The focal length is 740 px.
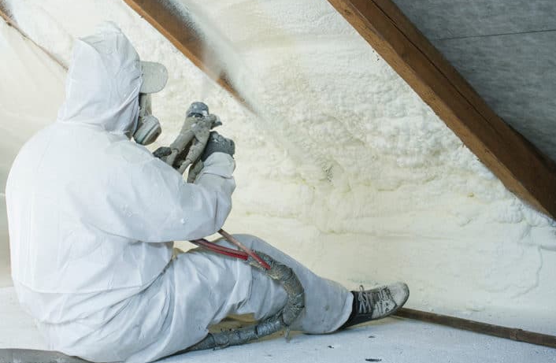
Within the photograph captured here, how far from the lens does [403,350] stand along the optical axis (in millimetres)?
2009

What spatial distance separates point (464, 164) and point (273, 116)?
820mm

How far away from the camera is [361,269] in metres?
3.02

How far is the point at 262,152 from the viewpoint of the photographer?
10.6 ft

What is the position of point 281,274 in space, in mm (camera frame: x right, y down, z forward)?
(10, 253, 2014)

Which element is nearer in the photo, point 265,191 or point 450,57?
point 450,57

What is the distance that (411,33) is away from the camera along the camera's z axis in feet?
6.77

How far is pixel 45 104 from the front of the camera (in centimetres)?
356

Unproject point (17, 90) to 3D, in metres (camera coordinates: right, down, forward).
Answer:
(-1.23, -0.43, 3.49)

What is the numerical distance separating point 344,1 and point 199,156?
22.9 inches

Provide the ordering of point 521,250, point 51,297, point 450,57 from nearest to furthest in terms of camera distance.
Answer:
point 51,297, point 450,57, point 521,250

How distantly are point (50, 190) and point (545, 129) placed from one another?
4.87 ft

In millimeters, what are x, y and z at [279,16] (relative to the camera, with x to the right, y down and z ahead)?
(4, -549, 2462)

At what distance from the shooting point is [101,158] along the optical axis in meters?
1.80

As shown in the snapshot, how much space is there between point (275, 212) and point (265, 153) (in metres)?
0.29

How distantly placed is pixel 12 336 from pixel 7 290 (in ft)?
2.68

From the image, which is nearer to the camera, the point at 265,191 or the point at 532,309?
the point at 532,309

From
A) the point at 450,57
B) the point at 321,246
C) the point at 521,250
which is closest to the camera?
the point at 450,57

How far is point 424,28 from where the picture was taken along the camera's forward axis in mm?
2077

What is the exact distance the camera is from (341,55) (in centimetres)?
244

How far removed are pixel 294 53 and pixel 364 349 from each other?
1.08m

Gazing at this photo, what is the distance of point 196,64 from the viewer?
2.86 m

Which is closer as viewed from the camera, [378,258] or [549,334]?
[549,334]
